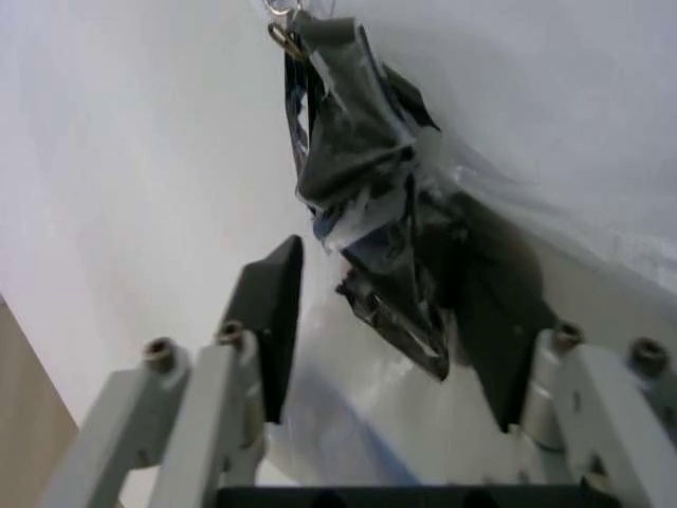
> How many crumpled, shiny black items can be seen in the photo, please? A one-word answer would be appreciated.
One
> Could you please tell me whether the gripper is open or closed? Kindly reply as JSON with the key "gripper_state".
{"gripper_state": "open"}
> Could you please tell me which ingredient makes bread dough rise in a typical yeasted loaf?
Yeast
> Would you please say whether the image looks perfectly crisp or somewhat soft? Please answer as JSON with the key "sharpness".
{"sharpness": "somewhat soft"}
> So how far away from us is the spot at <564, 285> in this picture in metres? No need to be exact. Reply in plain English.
The spot at <564, 285> lies at roughly 0.11 meters from the camera.
